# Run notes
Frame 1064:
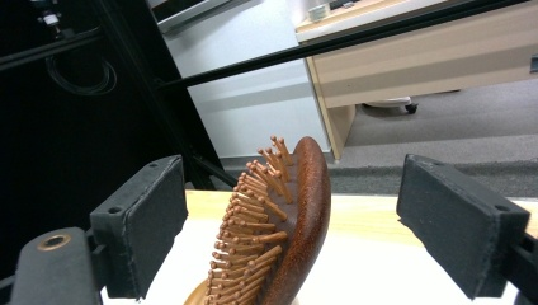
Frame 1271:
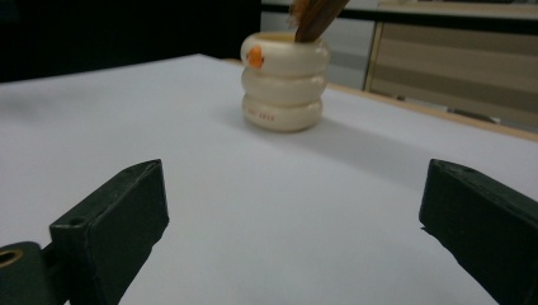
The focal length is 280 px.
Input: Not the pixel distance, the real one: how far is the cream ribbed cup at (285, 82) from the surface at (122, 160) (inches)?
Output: 7.2
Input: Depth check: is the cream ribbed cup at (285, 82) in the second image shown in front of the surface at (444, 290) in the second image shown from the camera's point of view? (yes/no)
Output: no
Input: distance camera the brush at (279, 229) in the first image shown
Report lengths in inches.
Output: 4.5
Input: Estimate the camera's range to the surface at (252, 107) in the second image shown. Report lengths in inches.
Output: 12.7
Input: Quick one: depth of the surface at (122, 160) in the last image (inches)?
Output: 10.4
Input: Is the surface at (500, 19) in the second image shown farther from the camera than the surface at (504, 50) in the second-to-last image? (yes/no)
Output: no
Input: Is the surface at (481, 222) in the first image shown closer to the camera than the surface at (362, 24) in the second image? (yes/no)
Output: yes
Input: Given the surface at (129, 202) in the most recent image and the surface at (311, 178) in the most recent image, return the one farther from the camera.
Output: surface at (311, 178) in the most recent image
